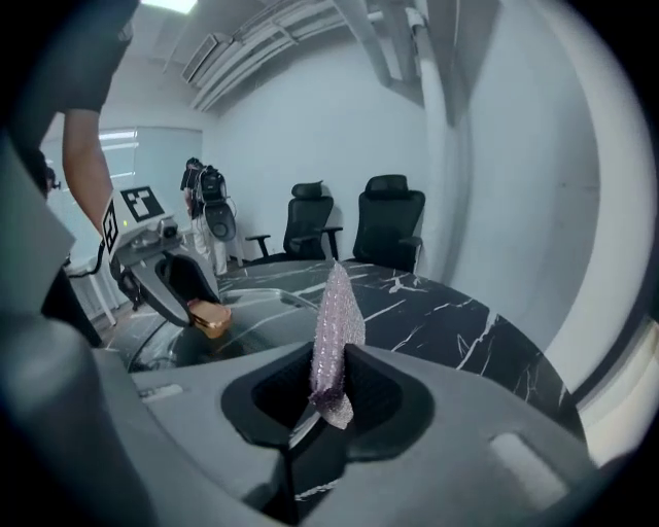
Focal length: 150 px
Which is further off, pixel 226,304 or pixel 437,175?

pixel 437,175

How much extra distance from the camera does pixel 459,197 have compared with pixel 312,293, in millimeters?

379

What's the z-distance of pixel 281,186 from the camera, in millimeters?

1550

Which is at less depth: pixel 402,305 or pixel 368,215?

pixel 402,305

